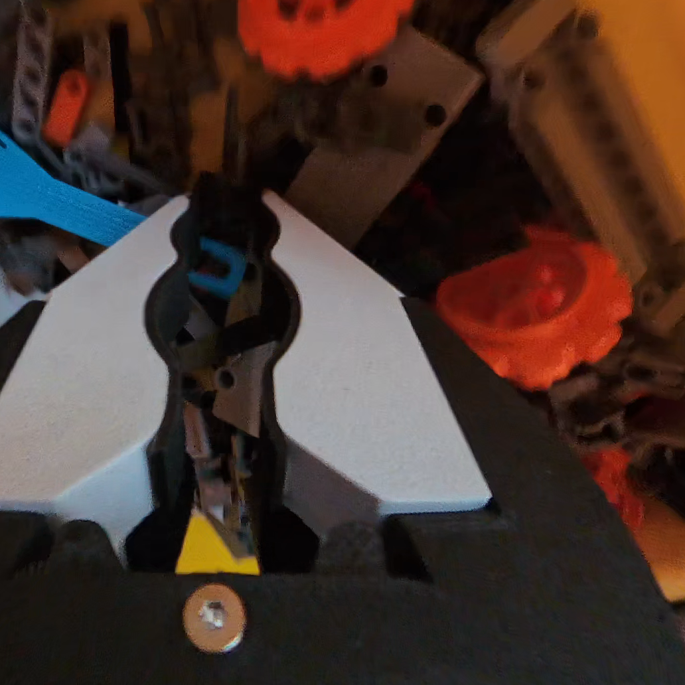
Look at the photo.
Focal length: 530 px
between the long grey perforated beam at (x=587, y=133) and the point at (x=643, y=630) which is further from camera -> long grey perforated beam at (x=587, y=133)
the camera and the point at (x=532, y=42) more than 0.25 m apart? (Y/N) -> N
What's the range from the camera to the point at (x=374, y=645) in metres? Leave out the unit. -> 0.056
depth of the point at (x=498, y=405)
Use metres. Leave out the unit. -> 0.084
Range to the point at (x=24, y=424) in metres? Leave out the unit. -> 0.069
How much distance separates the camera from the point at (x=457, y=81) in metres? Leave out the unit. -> 0.111
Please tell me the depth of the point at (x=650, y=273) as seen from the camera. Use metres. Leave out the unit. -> 0.148
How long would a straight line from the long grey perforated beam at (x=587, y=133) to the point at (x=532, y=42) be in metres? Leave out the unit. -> 0.027
